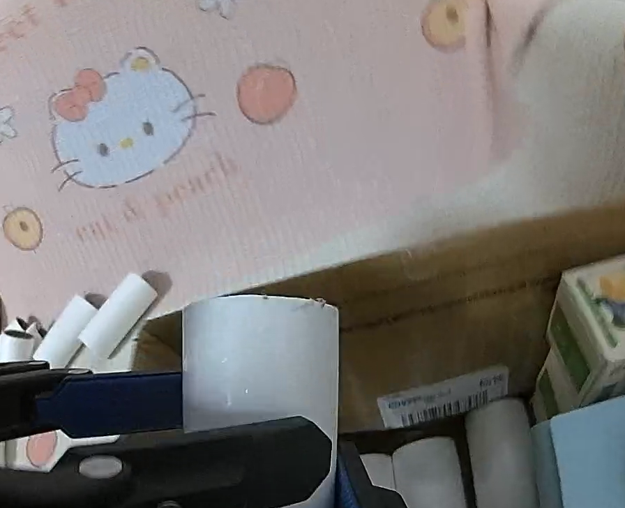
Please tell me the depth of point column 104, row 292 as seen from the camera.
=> 0.520 m.
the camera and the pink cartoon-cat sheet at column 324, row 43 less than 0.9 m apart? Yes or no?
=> Yes.
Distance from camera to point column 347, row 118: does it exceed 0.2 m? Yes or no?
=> Yes.
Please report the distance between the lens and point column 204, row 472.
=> 0.068 m.
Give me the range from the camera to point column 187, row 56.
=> 0.414 m.
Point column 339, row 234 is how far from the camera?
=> 0.473 m.
